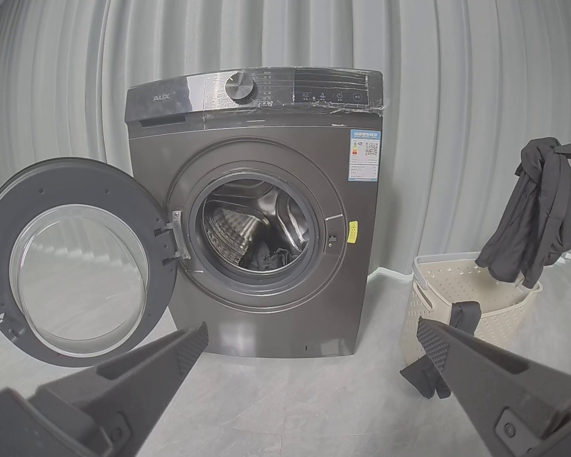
Query: Which of the drum at (260, 224) and the surface at (283, 399) is at the greater distance from the camera? Use a full sentence.
Result: As for the drum at (260, 224) and the surface at (283, 399), the farther away is the drum at (260, 224).
Query: Am I right that the surface at (455, 119) is closer to the camera than the surface at (241, 93), or not?
Result: no
Query: Give me the range from the camera to the surface at (346, 295). Use a full sentence.
Result: Seen from the camera, the surface at (346, 295) lies at a depth of 582 mm.
Query: What is the distance between the camera and the surface at (180, 285)? Use a full sentence.
Result: In this image, the depth of the surface at (180, 285) is roughly 605 mm.
Query: Report the depth value at the surface at (336, 159). Use a full sentence.
Result: The surface at (336, 159) has a depth from the camera of 443 mm.
Query: Check: the surface at (373, 140) nearer than 880 mm to camera?
Result: yes
Query: Let me check the distance from the drum at (260, 224) to the surface at (346, 295). Use a full sentence.
Result: The distance from the drum at (260, 224) to the surface at (346, 295) is 413 mm.
Query: How far is it from the surface at (336, 159) over to the surface at (283, 399)? Use a full sentence.
Result: As the crow flies, the surface at (336, 159) to the surface at (283, 399) is 684 mm.
